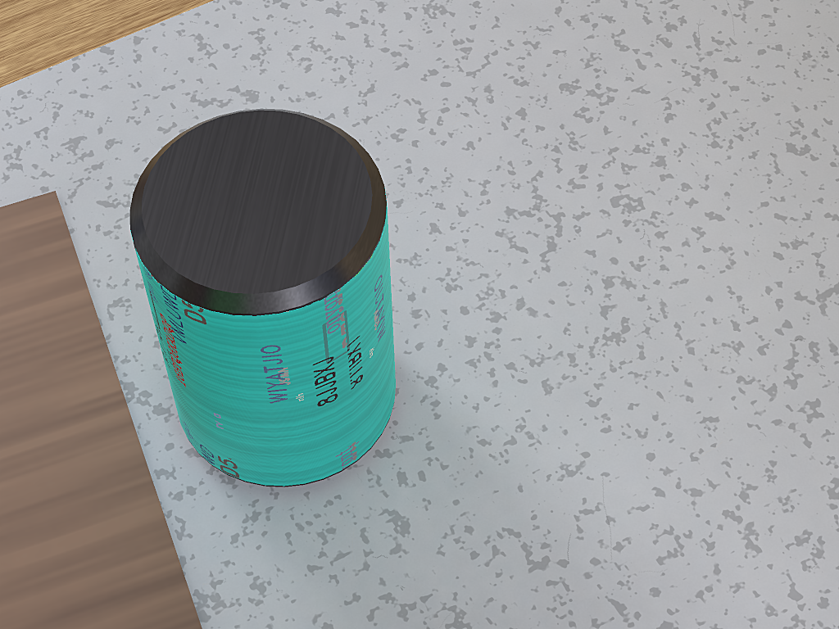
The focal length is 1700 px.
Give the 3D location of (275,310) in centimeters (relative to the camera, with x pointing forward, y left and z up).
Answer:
(46.9, 4.0, 0.1)

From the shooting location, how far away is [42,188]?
62.9cm

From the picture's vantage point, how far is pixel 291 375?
1.634 ft

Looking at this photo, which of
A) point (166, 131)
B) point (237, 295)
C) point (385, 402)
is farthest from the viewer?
point (166, 131)

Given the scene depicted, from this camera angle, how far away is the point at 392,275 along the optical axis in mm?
605

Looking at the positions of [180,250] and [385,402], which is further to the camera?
[385,402]

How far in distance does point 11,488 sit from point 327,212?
15.6 centimetres

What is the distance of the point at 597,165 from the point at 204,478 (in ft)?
0.62

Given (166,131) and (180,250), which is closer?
(180,250)

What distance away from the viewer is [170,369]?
1.726 feet

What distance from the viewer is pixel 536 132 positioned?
64.1cm

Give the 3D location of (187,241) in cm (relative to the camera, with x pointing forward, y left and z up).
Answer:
(47.8, 6.5, 2.1)

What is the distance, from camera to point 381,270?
49.6cm

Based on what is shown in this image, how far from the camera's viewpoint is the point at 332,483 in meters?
0.56

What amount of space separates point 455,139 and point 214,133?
15.8 centimetres

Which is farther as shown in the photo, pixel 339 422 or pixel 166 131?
pixel 166 131

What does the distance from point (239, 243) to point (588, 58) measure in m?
0.23

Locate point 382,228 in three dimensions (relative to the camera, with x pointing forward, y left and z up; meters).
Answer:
(0.485, 0.011, 0.024)

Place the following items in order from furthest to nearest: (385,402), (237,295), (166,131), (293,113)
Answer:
(166,131) → (385,402) → (293,113) → (237,295)

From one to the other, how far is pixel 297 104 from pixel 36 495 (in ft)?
0.61

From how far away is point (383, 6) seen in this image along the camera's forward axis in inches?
26.67

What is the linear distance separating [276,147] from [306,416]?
0.273 feet

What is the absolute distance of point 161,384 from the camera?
58.1 centimetres
